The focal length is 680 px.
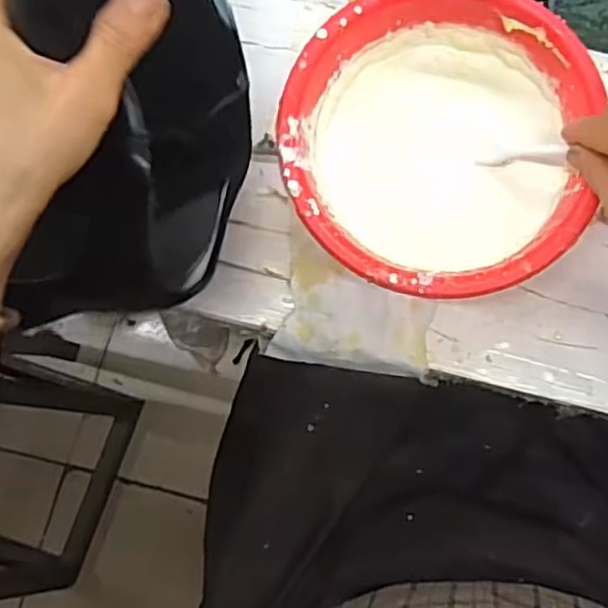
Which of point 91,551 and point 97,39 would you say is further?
point 91,551

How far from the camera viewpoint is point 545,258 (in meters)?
0.371

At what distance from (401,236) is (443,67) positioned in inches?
4.75

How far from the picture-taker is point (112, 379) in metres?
1.275

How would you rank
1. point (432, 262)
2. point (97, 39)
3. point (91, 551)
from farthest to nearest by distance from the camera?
point (91, 551)
point (432, 262)
point (97, 39)

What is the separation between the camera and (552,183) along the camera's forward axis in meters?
0.403

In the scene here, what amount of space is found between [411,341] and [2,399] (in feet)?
3.239

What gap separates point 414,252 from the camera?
41.0 centimetres

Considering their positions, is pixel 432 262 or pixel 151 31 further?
pixel 432 262

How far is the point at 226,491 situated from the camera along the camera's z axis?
1.837 ft

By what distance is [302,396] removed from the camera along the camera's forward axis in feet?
1.714

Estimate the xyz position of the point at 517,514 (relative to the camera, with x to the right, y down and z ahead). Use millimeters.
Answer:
(152, 143, 482)

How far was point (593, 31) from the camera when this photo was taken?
47.3 cm

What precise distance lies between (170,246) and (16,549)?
3.335ft

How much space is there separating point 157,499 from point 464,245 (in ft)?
3.191

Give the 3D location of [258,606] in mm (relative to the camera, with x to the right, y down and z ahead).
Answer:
(-23, 192, 488)

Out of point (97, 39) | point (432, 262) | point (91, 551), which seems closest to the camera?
point (97, 39)

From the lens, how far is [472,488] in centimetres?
49.9

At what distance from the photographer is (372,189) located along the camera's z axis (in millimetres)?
424

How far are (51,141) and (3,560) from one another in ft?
3.637

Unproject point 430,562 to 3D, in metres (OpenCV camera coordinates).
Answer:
(0.081, 0.154, 0.436)

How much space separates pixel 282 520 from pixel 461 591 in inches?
7.19
